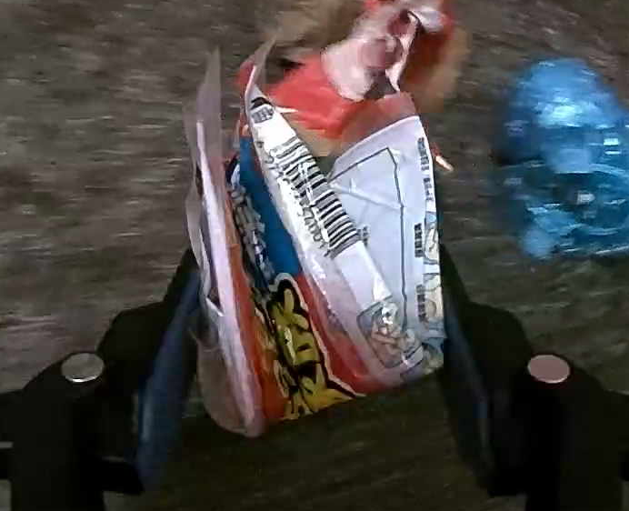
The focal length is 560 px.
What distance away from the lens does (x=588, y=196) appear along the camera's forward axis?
6.06 inches

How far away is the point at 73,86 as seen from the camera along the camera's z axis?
209 mm

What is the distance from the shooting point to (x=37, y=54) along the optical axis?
218 mm

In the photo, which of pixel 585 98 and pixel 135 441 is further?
pixel 585 98

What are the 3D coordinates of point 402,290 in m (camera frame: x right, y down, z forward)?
(0.016, 0.007, 0.104)

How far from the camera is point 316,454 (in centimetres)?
14.2

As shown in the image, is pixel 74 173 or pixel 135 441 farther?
pixel 74 173

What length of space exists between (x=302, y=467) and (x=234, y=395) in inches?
1.80

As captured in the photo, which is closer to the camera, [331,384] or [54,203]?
[331,384]

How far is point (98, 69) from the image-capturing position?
21.5 centimetres

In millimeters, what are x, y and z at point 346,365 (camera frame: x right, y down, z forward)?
(6, 21, 102)

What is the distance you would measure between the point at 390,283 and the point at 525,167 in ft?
0.287

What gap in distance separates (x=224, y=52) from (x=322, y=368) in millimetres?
164

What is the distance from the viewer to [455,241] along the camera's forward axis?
17.6 centimetres

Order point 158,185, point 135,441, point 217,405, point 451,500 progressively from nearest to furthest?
point 135,441 < point 217,405 < point 451,500 < point 158,185

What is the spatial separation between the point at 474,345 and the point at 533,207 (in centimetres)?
9.2

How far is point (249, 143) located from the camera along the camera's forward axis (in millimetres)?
109

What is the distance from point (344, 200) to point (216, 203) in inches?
0.98

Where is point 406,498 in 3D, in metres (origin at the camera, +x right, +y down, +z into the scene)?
(0.023, 0.064, 0.135)

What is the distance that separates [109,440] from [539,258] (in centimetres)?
14.3

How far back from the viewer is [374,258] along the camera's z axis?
0.106 m

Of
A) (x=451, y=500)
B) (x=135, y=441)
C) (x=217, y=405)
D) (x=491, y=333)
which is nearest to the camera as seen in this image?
(x=135, y=441)

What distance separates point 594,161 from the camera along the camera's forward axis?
150 mm
